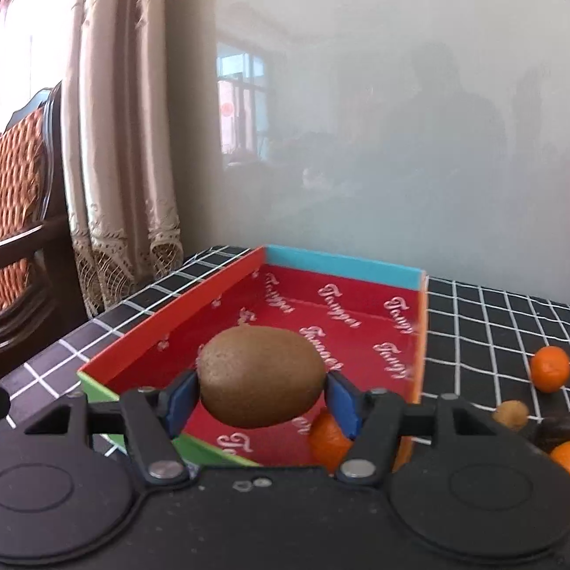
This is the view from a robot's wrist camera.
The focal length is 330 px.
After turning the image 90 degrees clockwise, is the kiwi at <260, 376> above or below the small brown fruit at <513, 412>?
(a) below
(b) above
b
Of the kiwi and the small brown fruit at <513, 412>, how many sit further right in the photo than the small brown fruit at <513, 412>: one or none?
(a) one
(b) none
b
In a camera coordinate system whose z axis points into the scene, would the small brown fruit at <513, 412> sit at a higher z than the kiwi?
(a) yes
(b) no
a
